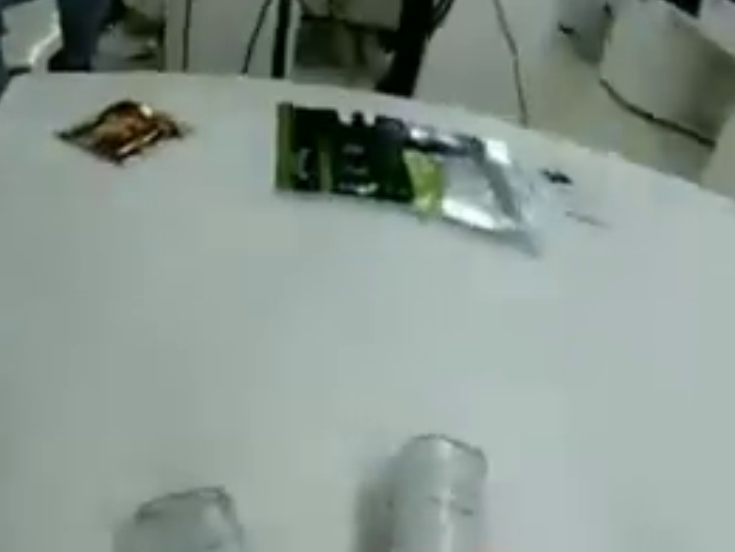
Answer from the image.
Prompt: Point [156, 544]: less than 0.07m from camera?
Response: no

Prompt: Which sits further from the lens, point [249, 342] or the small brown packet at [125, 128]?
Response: the small brown packet at [125, 128]

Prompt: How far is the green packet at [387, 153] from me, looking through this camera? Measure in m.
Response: 0.369m

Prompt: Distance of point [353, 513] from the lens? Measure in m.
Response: 0.186m

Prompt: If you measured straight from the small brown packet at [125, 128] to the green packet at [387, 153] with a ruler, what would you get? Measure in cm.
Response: 15.9cm

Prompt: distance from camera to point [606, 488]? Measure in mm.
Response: 226mm

